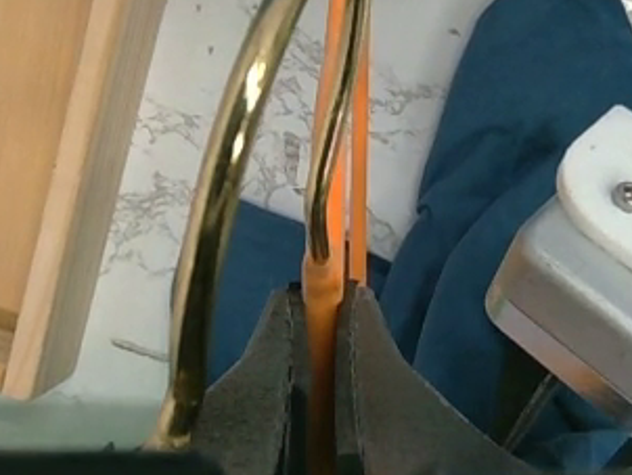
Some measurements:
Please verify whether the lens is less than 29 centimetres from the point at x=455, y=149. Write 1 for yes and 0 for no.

0

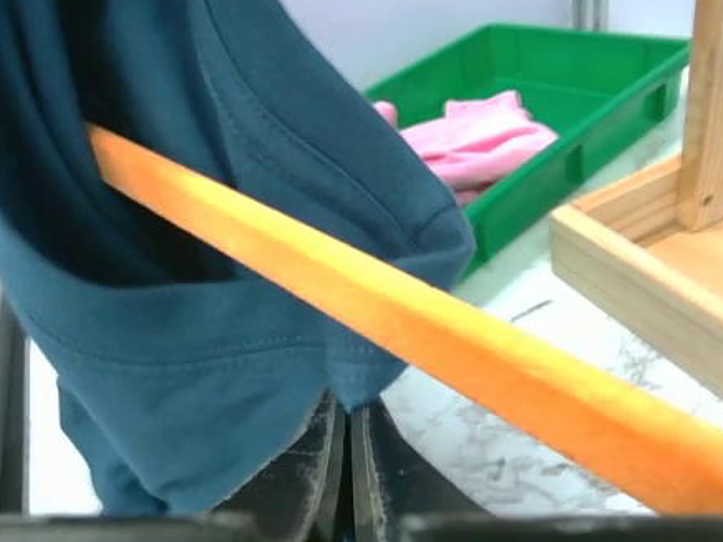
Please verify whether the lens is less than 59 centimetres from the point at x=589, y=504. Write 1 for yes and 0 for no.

1

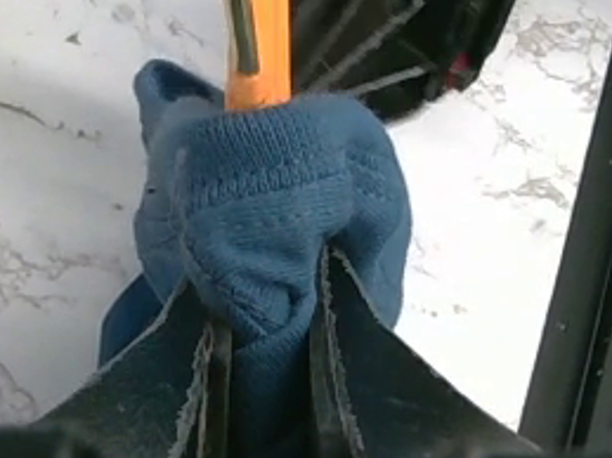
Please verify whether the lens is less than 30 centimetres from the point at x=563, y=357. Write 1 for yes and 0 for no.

0

